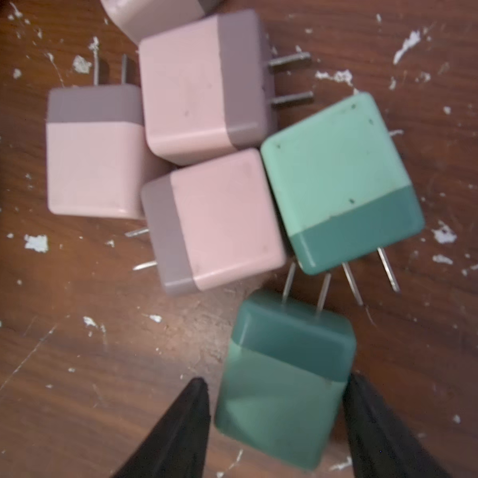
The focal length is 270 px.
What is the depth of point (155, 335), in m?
0.129
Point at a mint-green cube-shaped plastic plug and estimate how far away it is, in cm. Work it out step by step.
Pixel: (339, 178)
Opposite edges: (311, 115), (367, 253)
Size in the image = √((367 - 311)² + (253 - 115)²) = 149 px
Physical size ≈ 4.8 cm
Depth = focal length · physical size / size in the image = 270 · 4.8 / 149 = 8.7 cm
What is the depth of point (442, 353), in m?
0.107
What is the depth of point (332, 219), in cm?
9.1
